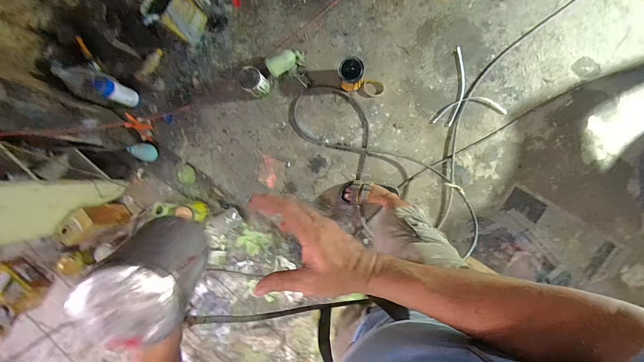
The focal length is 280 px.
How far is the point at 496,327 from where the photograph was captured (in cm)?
27.4

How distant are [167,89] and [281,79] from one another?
0.586 meters

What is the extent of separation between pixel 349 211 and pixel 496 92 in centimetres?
81.4

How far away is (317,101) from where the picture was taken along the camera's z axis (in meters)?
1.319

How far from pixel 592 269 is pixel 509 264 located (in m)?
0.319

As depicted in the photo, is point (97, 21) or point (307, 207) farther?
point (97, 21)

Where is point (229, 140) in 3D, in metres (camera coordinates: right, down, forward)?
(-0.447, -0.194, 1.376)

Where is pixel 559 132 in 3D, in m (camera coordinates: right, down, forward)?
(0.980, -0.198, 1.171)

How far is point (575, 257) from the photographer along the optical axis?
1.176 metres

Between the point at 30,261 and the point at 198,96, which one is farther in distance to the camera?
the point at 30,261

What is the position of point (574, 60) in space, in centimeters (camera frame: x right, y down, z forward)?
(105.6, -50.3, 118.8)

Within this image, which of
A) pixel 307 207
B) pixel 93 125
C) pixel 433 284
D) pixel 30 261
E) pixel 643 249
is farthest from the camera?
pixel 30 261

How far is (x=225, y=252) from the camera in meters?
1.397

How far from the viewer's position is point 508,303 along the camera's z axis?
0.275 metres

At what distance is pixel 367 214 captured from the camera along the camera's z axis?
127.3cm

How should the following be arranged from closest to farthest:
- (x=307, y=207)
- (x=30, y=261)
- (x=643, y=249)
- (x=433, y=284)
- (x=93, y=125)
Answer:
1. (x=433, y=284)
2. (x=307, y=207)
3. (x=643, y=249)
4. (x=93, y=125)
5. (x=30, y=261)

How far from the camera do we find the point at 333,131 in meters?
1.313

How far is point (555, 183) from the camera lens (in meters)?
1.190

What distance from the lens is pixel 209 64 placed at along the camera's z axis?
1.379 meters

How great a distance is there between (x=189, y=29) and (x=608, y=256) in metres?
2.049

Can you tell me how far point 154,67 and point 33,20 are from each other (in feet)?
2.021

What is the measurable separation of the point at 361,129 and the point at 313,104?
0.252m

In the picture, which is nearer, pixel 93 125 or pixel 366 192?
pixel 366 192
